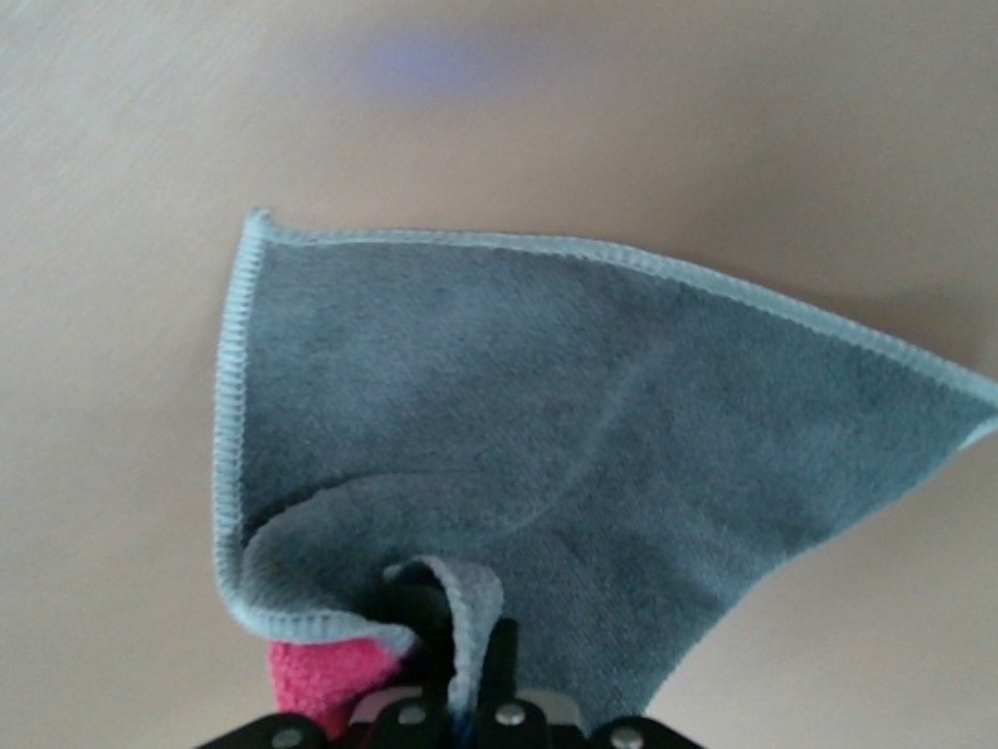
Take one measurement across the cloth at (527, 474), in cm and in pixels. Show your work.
Real size ≈ 19.1 cm
Endpoints: (214, 436), (862, 516)
Size in the image = √((862 − 214)² + (516 − 436)²) = 653 px
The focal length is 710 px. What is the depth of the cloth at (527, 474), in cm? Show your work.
Distance = focal length × real size ÷ size in the image = 710 × 19.1 ÷ 653 = 20.8 cm
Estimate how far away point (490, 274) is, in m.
0.183
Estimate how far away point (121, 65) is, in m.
0.157
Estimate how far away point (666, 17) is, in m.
0.169
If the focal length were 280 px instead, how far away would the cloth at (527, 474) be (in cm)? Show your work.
Distance = focal length × real size ÷ size in the image = 280 × 19.1 ÷ 653 = 8.2 cm
